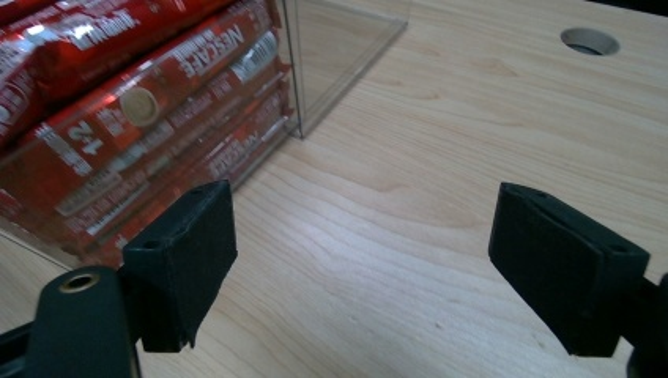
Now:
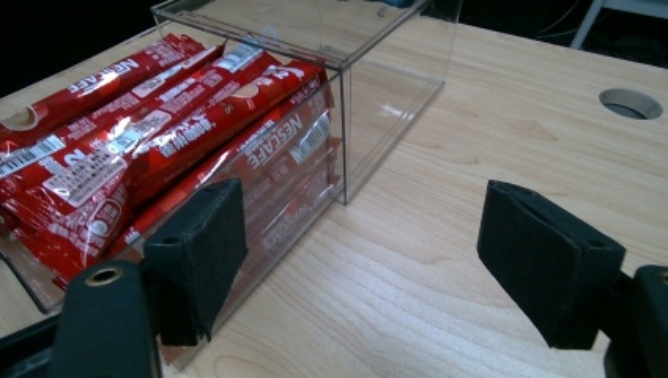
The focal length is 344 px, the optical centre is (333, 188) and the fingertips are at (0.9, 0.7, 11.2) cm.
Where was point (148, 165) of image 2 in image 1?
[59, 57]
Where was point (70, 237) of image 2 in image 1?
out of view
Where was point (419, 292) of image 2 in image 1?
[374, 217]
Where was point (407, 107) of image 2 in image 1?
[367, 47]
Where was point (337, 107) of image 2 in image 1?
[284, 28]
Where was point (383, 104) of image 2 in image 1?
[343, 45]
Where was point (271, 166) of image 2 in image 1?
[210, 80]
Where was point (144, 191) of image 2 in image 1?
[57, 87]
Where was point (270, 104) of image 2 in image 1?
[204, 10]
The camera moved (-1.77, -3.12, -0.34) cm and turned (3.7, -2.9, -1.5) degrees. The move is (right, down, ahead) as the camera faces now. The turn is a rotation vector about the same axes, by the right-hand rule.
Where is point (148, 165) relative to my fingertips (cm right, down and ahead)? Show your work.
Match in image 1: (59, 57)
Lens distortion: small
Corrected for the turn = (59, 57) rotated by (-3.7, 2.9, 1.5) degrees = (95, 80)
Disparity in y = 80 - 165 = -85 px
Pixels from centre = 80 - 188 = -108 px
Depth = (focal length · move down - pixels from centre · move ahead) / disparity = (344 · (-3.12) - (-108) · (-0.34)) / (-85) = (-1073.28 - 36.72) / (-85) = -1110 / (-85) = 13.1 cm
Right of the camera = (x - centre x) · depth / focal length = (148 - 333) · 13.1 / 344 = -7.0 cm
Down from the camera = (y - centre y) · depth / focal length = (165 - 188) · 13.1 / 344 = -0.9 cm
From the fingertips = (right, down, depth) - fingertips = (-7.0, -0.9, 13.1) - (0.9, 0.7, 11.2) = (-7.9, -1.6, 1.9) cm
Is that point where the fingertips would close? no
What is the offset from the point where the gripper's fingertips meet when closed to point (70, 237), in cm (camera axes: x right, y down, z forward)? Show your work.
Match in image 1: out of view, so can't triangulate
Depth ≈ 11.2 cm
Right of the camera = (x - centre x) · depth / focal length = (70 - 333) · 11.2 / 344 = -8.6 cm
Down from the camera = (y - centre y) · depth / focal length = (237 - 188) · 11.2 / 344 = 1.6 cm
From the fingertips = (right, down, depth) - fingertips = (-8.6, 1.6, 11.2) - (0.9, 0.7, 11.2) = (-9.5, 0.9, 0.0) cm
Is that point where the fingertips would close? no
